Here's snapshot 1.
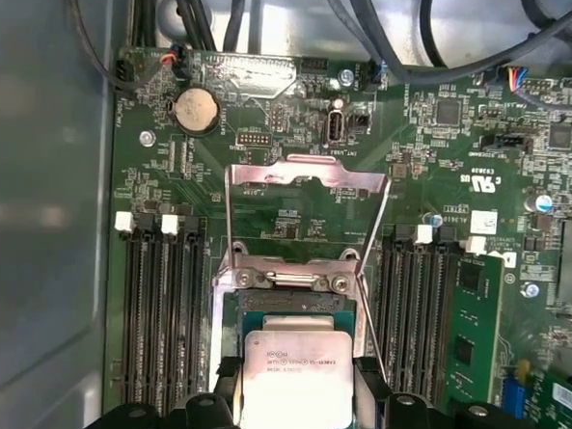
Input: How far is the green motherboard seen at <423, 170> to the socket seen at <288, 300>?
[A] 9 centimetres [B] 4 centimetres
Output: [A] 9 centimetres
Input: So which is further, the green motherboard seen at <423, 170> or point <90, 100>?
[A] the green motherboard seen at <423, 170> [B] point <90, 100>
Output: [A] the green motherboard seen at <423, 170>
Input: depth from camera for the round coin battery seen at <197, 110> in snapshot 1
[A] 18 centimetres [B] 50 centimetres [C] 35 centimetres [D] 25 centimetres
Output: [A] 18 centimetres
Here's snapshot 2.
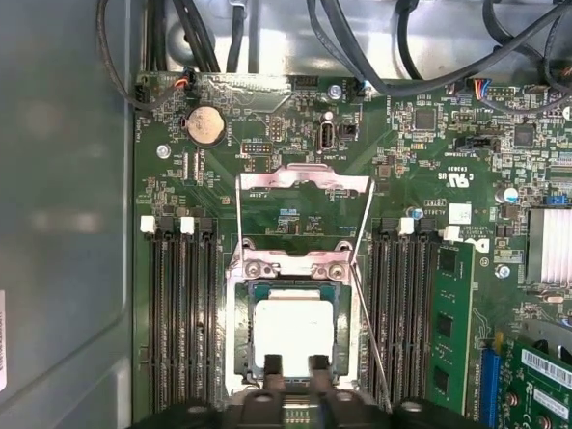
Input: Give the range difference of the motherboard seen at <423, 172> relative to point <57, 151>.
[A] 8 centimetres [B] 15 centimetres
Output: [A] 8 centimetres
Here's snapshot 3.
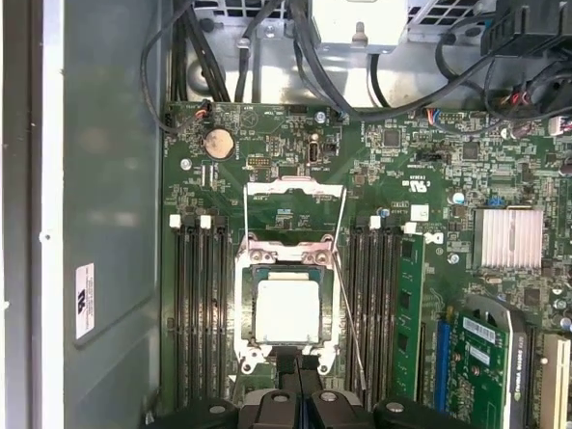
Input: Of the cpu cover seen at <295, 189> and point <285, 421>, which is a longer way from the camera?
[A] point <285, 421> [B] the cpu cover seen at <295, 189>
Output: [B] the cpu cover seen at <295, 189>
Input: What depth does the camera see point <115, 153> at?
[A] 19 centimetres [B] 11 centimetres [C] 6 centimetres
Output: [A] 19 centimetres
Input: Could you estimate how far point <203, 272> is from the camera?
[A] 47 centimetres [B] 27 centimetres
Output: [B] 27 centimetres
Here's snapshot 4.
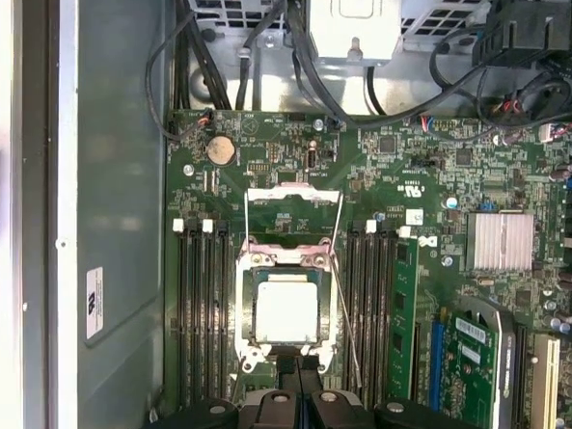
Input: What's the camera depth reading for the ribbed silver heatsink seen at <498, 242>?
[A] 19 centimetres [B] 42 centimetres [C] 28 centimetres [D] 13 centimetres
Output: [C] 28 centimetres
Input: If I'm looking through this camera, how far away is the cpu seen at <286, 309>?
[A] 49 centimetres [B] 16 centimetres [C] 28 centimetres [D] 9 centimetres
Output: [C] 28 centimetres
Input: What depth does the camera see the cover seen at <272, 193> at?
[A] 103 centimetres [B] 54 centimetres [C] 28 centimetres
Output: [C] 28 centimetres
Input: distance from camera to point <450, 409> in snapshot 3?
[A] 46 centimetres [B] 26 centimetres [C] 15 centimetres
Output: [B] 26 centimetres
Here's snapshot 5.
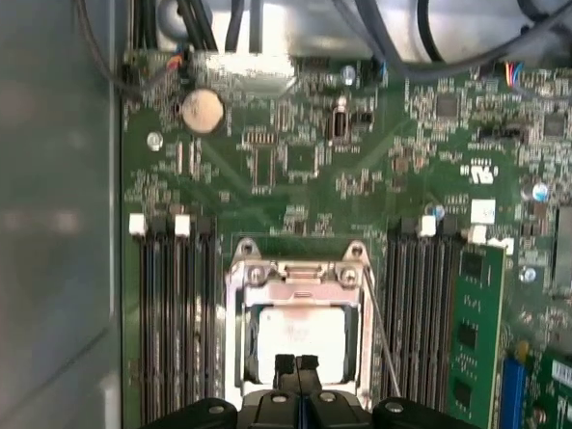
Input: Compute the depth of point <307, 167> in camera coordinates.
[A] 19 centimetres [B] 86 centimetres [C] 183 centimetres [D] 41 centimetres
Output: [A] 19 centimetres
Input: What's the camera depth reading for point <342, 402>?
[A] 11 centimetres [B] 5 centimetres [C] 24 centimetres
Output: [A] 11 centimetres
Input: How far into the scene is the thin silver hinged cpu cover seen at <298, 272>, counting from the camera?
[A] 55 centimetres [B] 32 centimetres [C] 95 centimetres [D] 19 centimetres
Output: [D] 19 centimetres
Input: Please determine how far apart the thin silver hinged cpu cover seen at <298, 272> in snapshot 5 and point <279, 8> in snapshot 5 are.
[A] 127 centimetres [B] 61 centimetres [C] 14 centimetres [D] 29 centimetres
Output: [C] 14 centimetres
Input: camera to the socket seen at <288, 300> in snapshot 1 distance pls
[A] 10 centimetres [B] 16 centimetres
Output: [B] 16 centimetres
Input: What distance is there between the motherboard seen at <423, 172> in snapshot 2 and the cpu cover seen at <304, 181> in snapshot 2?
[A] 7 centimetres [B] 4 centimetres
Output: [A] 7 centimetres
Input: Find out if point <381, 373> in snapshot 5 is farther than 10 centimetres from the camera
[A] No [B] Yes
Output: [B] Yes
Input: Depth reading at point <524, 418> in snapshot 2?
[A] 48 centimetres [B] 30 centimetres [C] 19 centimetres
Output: [C] 19 centimetres
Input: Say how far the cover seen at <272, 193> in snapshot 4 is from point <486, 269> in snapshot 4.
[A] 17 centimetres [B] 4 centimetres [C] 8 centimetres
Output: [A] 17 centimetres
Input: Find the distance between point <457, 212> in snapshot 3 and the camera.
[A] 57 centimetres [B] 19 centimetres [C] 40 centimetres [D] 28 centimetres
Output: [D] 28 centimetres
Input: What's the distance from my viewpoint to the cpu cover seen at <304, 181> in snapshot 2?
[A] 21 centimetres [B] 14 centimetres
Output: [A] 21 centimetres
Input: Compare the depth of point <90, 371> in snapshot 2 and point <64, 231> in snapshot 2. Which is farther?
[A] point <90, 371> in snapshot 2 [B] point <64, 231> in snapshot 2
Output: [A] point <90, 371> in snapshot 2
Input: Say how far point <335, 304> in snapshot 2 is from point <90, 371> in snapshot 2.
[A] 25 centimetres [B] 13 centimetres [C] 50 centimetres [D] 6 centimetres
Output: [B] 13 centimetres
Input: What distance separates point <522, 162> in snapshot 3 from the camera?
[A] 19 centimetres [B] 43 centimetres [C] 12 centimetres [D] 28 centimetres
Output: [D] 28 centimetres
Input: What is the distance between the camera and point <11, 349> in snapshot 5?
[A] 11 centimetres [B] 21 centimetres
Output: [A] 11 centimetres
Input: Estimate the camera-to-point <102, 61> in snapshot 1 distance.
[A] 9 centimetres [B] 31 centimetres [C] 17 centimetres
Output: [C] 17 centimetres
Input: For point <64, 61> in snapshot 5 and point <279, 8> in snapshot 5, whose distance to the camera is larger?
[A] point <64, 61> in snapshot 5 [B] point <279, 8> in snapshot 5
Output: [B] point <279, 8> in snapshot 5
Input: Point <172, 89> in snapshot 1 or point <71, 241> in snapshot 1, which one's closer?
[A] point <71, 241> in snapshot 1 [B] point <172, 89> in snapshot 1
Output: [A] point <71, 241> in snapshot 1
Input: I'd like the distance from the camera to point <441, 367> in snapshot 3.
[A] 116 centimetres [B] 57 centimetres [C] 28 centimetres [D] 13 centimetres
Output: [C] 28 centimetres
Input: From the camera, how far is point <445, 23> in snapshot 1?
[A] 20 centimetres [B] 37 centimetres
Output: [A] 20 centimetres
